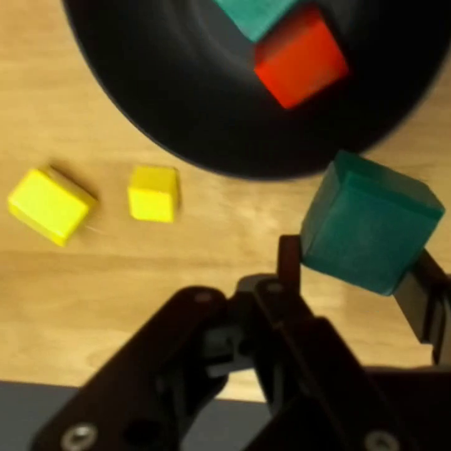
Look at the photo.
How wide must the gripper open to fit around the yellow cube at 50,202 (cm)? No need to be exact. -> 4
